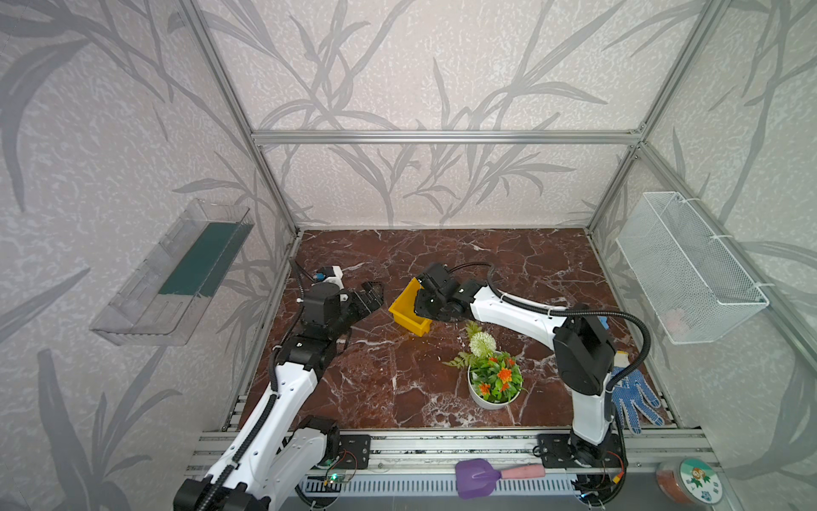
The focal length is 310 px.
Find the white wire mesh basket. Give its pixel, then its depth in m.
(696, 298), 0.779 m
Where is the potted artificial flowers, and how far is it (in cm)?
(495, 376), 68.5 cm
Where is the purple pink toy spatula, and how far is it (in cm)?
(476, 477), 70.6 cm
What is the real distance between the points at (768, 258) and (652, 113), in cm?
49.9
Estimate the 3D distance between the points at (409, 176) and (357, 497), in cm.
91.4
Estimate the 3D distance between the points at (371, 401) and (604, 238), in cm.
102.6
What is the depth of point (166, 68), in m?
0.682
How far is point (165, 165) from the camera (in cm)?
67.9
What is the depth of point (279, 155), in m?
1.026
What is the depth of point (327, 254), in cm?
116.0
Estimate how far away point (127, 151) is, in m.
0.592
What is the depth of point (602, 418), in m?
0.594
